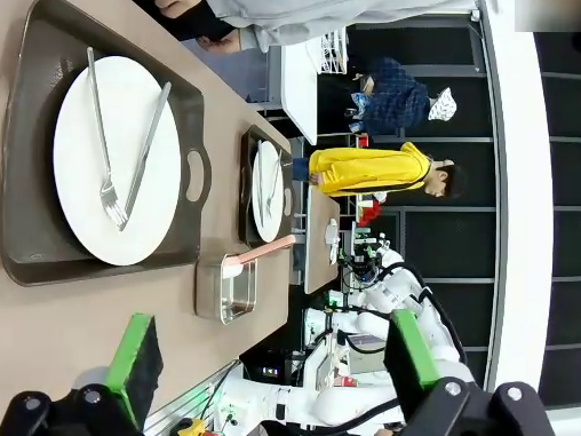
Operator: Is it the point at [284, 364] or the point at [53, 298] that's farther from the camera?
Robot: the point at [284, 364]
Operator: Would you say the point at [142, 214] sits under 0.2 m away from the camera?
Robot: no
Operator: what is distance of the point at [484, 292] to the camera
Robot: 4.58 m
